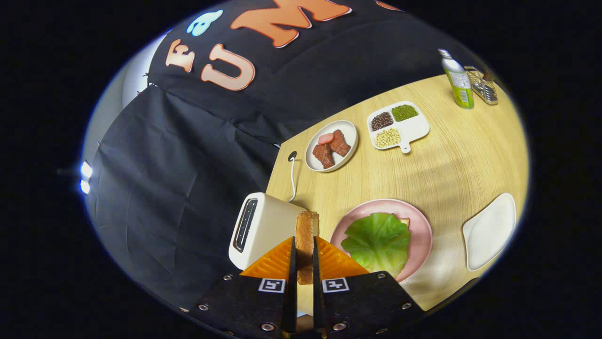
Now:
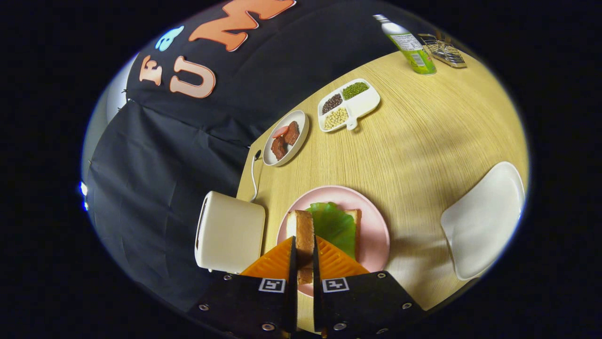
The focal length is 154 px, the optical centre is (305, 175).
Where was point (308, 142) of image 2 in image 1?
[357, 155]
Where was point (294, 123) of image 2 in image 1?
[339, 132]
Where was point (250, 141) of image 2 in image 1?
[279, 139]
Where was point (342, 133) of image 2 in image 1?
[393, 152]
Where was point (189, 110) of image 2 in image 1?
[218, 101]
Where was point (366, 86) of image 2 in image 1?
[415, 111]
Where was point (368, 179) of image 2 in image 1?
[415, 195]
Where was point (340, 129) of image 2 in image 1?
[391, 148]
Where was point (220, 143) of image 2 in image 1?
[247, 138]
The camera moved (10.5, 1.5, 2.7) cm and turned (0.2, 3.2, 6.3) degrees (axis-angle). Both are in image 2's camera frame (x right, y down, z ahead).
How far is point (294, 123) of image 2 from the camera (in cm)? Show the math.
Match in image 1: (339, 132)
Lens distortion: too large to triangulate
Depth by eye ≈ 46.0 cm
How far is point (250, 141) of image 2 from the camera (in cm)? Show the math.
Match in image 1: (279, 139)
Lens distortion: too large to triangulate
Depth by eye ≈ 100.9 cm
